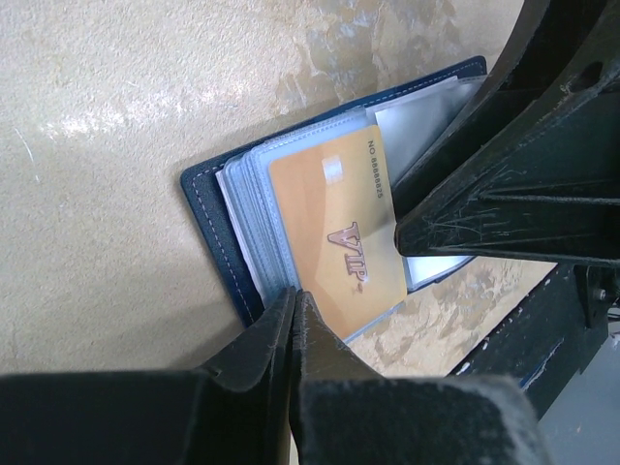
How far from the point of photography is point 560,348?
1.051ft

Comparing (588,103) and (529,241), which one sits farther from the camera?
(529,241)

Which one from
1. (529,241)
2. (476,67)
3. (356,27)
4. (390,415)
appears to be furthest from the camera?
(476,67)

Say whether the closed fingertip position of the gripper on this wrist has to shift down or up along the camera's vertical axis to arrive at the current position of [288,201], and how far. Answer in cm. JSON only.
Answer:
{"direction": "up", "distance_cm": 3.7}

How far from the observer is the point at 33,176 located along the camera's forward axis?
0.107m

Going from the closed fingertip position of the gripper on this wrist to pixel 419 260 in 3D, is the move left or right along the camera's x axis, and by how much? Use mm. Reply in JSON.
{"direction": "right", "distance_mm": 59}

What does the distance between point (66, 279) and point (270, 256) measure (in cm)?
6.6

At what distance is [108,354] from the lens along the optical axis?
0.125 meters

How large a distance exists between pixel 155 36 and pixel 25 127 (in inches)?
1.87

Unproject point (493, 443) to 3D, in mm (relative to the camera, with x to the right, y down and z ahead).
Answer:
(14, 17, 30)

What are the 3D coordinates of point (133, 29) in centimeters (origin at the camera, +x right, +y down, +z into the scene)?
(-5.7, -6.4, 11.6)

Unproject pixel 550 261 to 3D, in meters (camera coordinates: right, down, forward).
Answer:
(0.085, 0.009, 0.136)

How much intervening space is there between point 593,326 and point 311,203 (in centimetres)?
34.3

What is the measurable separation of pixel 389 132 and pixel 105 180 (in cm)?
11.2

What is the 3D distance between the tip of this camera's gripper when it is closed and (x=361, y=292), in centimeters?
3.3

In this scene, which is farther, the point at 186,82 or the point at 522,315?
the point at 522,315

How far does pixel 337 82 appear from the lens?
162 mm

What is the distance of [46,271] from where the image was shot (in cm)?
11.2

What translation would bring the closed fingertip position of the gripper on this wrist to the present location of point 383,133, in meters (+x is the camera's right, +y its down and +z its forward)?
(0.037, -0.068, 0.014)

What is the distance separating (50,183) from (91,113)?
0.079 ft

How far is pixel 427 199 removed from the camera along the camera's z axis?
0.141m

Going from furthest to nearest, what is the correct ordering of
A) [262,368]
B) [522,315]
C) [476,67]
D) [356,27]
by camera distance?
1. [522,315]
2. [476,67]
3. [356,27]
4. [262,368]

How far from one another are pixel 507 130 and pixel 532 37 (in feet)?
0.145

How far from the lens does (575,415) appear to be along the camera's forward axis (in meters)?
0.361

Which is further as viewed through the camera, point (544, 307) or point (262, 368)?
point (544, 307)

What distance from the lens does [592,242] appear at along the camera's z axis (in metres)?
0.134

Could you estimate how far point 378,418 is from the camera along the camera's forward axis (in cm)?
3.1
